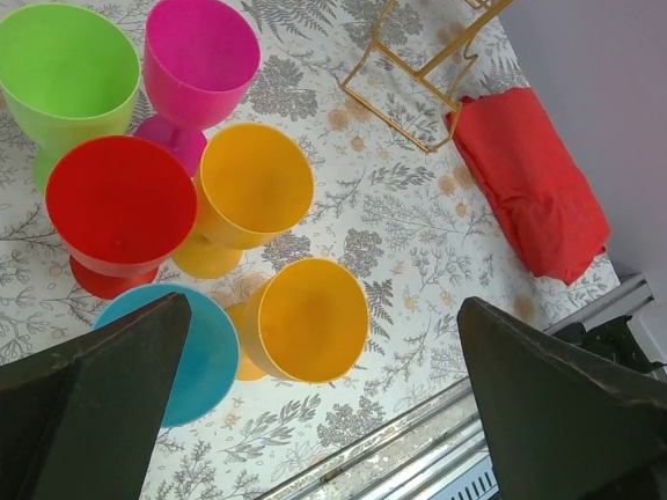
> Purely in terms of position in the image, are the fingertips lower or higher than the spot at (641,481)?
higher
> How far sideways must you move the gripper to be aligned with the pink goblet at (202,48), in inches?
left 4.0 inches
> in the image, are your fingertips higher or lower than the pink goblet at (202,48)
lower
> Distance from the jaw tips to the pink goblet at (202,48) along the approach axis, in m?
0.287 metres
